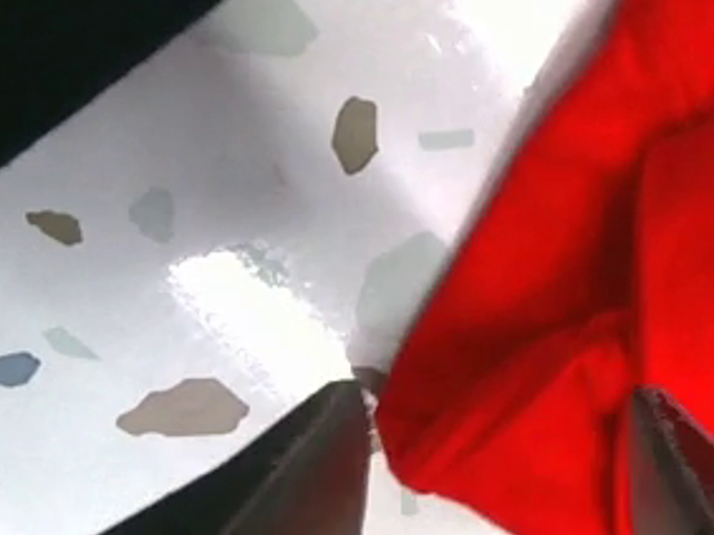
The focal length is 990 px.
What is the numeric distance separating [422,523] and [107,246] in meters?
0.090

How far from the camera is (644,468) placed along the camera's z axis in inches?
4.72

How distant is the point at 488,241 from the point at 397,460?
45mm

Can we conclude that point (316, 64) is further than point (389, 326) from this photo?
No

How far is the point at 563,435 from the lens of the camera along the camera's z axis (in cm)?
19.2

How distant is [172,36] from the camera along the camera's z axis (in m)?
0.162

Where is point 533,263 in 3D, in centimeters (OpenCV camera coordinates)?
(3.4, -0.1, 18.8)

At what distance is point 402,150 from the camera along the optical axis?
179mm

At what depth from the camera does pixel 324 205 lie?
181mm

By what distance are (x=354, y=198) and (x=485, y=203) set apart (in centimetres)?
2.5

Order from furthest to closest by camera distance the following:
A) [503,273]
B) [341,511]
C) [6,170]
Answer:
1. [503,273]
2. [6,170]
3. [341,511]

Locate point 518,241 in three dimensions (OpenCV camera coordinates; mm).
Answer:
(31, -5, 186)

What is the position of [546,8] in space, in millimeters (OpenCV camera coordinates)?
(34, -47, 173)

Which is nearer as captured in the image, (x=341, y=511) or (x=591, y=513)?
(x=341, y=511)

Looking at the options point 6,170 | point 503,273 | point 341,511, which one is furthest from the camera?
point 503,273

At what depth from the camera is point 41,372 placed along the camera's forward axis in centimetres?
18.4

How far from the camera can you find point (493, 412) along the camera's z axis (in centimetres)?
18.3

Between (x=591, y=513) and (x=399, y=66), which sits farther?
(x=591, y=513)

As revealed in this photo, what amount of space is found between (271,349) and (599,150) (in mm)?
72

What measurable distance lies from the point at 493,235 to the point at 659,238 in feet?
0.103

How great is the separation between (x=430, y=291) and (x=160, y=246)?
5.0 cm

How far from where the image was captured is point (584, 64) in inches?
7.03

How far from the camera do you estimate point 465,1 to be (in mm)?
170
